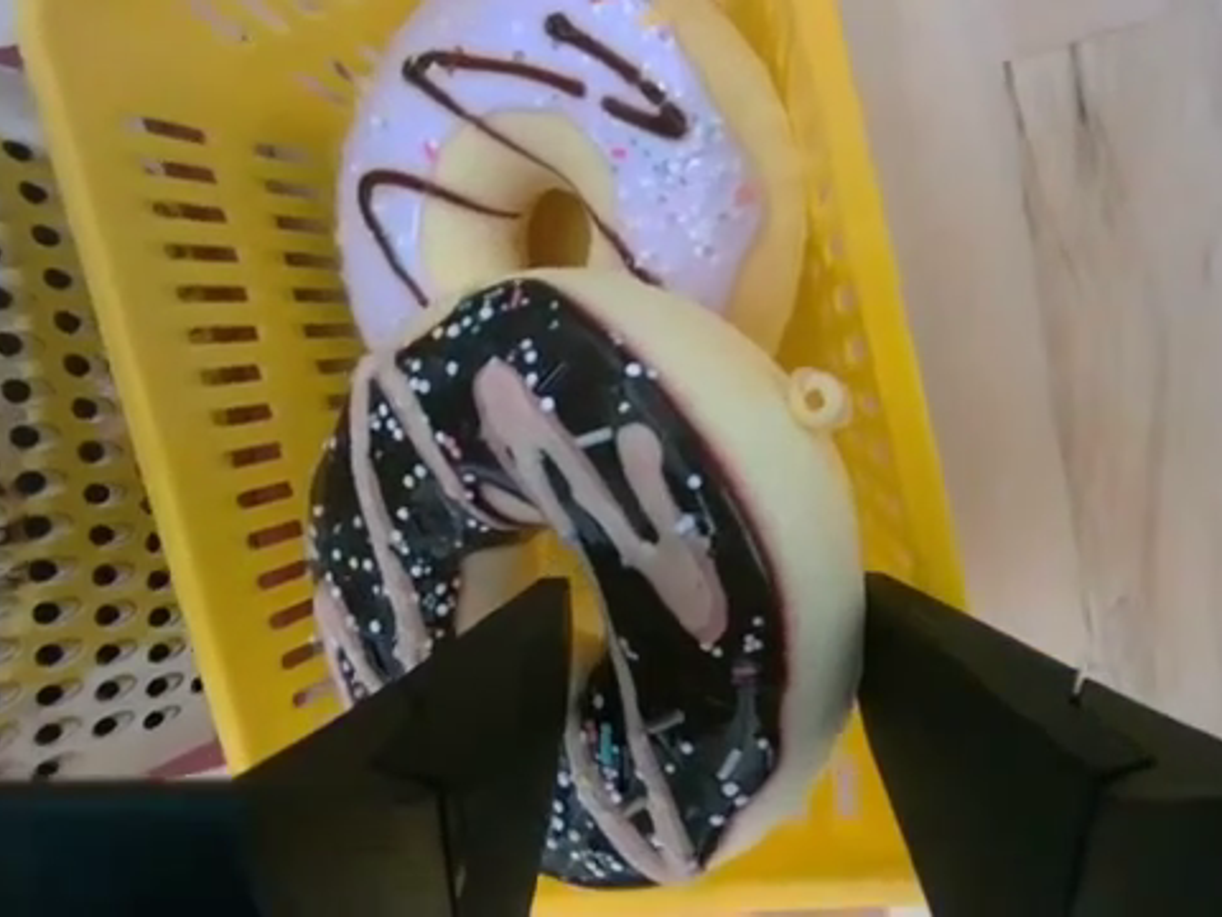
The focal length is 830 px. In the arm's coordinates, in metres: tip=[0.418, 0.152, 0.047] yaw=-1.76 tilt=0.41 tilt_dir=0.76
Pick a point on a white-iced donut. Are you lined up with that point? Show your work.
White-iced donut: at (602, 100)
Where the gripper would land: (720, 610)
Offset right in the picture ≈ -0.017 m
Offset up in the picture ≈ 0.067 m
Picture right, in the arm's axes = (cos(yaw), sin(yaw)) = (cos(-1.76), sin(-1.76)) = (-0.188, -0.982)
Picture up, in the arm's axes = (-sin(yaw), cos(yaw)) = (0.982, -0.188)
Move = offset right × picture right + offset up × picture up = -0.017 × (-0.188, -0.982) + 0.067 × (0.982, -0.188) = (0.069, 0.004) m
Target = tip + move = (0.418, 0.152) + (0.069, 0.004) = (0.487, 0.156) m
Length of the move = √(0.069² + 0.004²) = 0.069 m
Lined up (within 0.02 m)? 0.069 ≥ 0.02, so no
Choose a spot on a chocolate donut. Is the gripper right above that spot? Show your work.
Chocolate donut: at (579, 411)
Where the gripper would land: (720, 610)
Offset right in the picture ≈ -0.010 m
Offset up in the picture ≈ 0.028 m
Picture right, in the arm's axes = (cos(yaw), sin(yaw)) = (cos(-1.76), sin(-1.76)) = (-0.188, -0.982)
Picture up, in the arm's axes = (-sin(yaw), cos(yaw)) = (0.982, -0.188)
Move = offset right × picture right + offset up × picture up = -0.010 × (-0.188, -0.982) + 0.028 × (0.982, -0.188) = (0.029, 0.005) m
Target = tip + move = (0.418, 0.152) + (0.029, 0.005) = (0.447, 0.157) m
Length of the move = √(0.029² + 0.005²) = 0.029 m
Lined up (within 0.02 m)? 0.029 ≥ 0.02, so no
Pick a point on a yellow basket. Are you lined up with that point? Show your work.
Yellow basket: at (194, 90)
Where the gripper would land: (720, 610)
Offset right in the picture ≈ -0.090 m
Offset up in the picture ≈ 0.077 m
Picture right, in the arm's axes = (cos(yaw), sin(yaw)) = (cos(-1.76), sin(-1.76)) = (-0.188, -0.982)
Picture up, in the arm's axes = (-sin(yaw), cos(yaw)) = (0.982, -0.188)
Move = offset right × picture right + offset up × picture up = -0.090 × (-0.188, -0.982) + 0.077 × (0.982, -0.188) = (0.093, 0.074) m
Target = tip + move = (0.418, 0.152) + (0.093, 0.074) = (0.511, 0.226) m
Length of the move = √(0.093² + 0.074²) = 0.119 m
Lined up (within 0.02 m)? 0.119 ≥ 0.02, so no
